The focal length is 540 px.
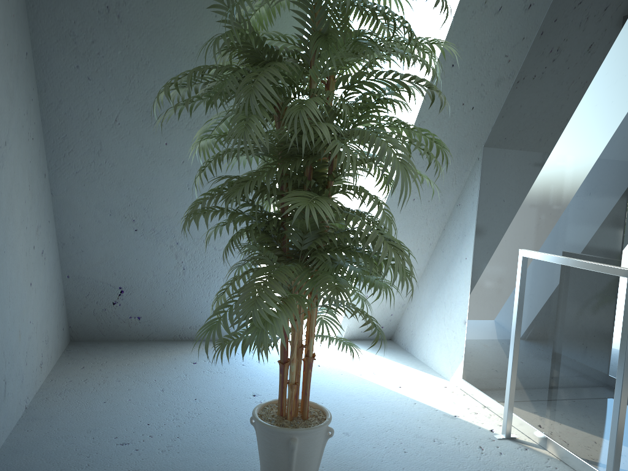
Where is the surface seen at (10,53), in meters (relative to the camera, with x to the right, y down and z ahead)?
(-1.10, -0.66, 1.98)

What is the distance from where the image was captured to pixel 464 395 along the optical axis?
9.77 ft

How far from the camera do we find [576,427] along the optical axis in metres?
2.22

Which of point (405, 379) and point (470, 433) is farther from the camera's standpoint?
point (405, 379)

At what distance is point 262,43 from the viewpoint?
178 cm

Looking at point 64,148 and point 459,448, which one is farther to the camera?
point 64,148

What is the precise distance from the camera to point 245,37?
1.74 metres

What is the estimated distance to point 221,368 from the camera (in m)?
3.16

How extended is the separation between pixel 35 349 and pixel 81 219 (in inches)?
27.6

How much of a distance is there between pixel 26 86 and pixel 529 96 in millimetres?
2234

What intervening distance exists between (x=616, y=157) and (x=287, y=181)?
1269 millimetres

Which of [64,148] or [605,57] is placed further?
[64,148]

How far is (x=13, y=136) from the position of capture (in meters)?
2.06

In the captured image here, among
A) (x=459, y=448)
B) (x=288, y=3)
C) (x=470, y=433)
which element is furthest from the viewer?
(x=470, y=433)

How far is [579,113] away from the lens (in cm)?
227

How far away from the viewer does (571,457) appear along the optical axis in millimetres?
2226

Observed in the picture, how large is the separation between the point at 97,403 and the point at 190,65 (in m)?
1.61

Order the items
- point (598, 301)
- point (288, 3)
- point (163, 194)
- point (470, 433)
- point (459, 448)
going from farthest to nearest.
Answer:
point (163, 194)
point (470, 433)
point (459, 448)
point (598, 301)
point (288, 3)

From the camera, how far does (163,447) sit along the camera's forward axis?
7.11 feet

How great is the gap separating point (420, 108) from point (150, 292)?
1.92 m

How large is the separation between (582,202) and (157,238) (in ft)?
7.03

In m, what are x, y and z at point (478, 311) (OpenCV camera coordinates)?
(0.89, 0.41, 2.94)

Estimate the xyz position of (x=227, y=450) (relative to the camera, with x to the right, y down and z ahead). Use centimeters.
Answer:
(-35, 86, 218)
